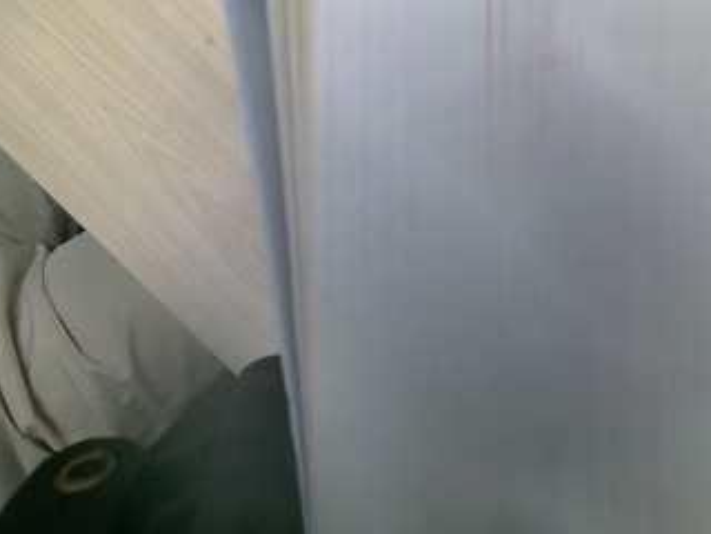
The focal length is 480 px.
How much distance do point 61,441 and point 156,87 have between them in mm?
302

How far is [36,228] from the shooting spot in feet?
1.643

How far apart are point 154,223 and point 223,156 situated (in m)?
0.066

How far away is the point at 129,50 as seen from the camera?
0.331m

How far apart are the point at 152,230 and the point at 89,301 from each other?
0.131 m

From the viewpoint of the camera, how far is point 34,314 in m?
0.431

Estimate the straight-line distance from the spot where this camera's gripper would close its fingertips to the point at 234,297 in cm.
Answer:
24.4

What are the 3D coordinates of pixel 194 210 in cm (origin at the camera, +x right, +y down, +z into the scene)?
(-10.6, -3.8, 33.3)

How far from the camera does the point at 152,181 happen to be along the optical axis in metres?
0.336

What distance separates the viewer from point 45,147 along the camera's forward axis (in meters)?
0.346

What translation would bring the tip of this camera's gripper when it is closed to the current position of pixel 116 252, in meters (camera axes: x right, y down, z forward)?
(-0.181, -0.016, 0.234)

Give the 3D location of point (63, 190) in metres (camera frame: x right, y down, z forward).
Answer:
(-0.198, -0.052, 0.347)

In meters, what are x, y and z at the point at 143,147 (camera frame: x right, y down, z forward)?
(-0.141, -0.079, 0.336)

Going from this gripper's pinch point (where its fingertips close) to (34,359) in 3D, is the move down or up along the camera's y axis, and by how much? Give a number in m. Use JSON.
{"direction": "down", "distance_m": 0.070}

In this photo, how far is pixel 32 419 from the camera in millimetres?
414

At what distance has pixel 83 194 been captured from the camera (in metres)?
0.345

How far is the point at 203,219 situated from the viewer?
333mm

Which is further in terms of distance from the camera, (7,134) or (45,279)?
(45,279)

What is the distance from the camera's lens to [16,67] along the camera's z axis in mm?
345

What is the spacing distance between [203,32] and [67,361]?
285mm

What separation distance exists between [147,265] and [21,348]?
177 mm

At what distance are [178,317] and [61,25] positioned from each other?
0.209 m

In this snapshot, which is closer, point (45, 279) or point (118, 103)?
point (118, 103)

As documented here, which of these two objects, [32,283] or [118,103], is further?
[32,283]
